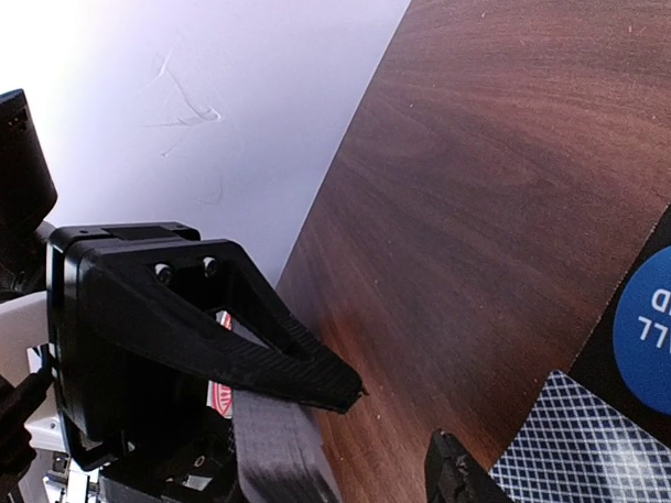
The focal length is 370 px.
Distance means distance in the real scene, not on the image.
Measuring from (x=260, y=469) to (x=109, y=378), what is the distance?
2.91 inches

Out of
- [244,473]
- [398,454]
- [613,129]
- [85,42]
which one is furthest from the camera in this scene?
[85,42]

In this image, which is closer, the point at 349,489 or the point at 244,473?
the point at 244,473

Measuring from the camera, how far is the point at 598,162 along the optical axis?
113 millimetres

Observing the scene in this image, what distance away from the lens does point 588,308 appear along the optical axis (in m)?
0.104

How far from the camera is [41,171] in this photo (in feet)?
0.443

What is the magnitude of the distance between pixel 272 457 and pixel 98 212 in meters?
0.457

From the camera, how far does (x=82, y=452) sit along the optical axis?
11.2 centimetres

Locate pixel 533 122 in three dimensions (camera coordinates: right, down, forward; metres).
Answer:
(0.090, -0.059, 0.147)

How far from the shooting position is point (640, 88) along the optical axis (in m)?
0.098

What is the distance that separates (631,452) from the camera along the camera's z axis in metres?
0.069

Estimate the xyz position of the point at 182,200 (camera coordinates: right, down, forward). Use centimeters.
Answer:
(-18.9, -6.2, 43.2)

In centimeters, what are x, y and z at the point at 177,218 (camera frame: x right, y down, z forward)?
(-19.8, -4.1, 44.0)

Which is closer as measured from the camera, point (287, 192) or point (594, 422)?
point (594, 422)

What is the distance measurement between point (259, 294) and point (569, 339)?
0.107 metres

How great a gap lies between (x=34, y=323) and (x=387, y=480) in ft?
0.560

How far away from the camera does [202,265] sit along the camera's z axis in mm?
116

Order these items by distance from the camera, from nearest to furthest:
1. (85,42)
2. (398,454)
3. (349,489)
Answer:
(398,454) → (349,489) → (85,42)

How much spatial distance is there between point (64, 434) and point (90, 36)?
1.338 feet

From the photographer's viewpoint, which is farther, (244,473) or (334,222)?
(334,222)

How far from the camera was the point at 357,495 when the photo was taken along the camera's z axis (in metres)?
0.178

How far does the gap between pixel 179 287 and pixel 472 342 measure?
0.383 ft

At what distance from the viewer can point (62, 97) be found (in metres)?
0.331
